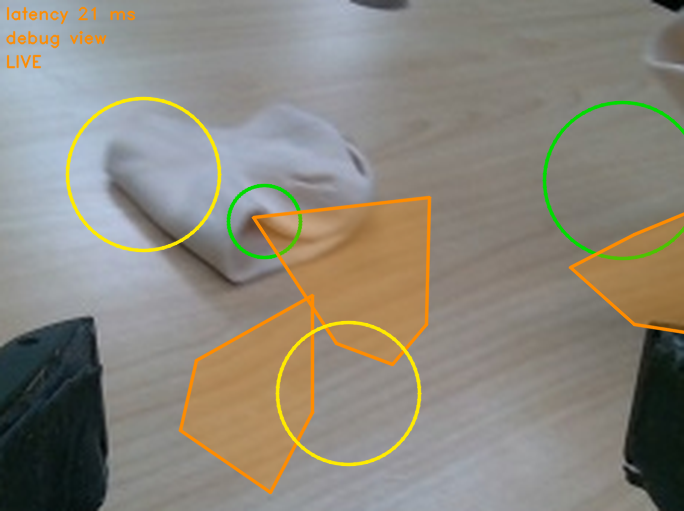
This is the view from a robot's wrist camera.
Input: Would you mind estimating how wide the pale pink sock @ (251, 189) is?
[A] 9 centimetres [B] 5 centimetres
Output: A
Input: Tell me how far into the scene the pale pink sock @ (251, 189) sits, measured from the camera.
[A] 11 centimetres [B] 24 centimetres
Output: B
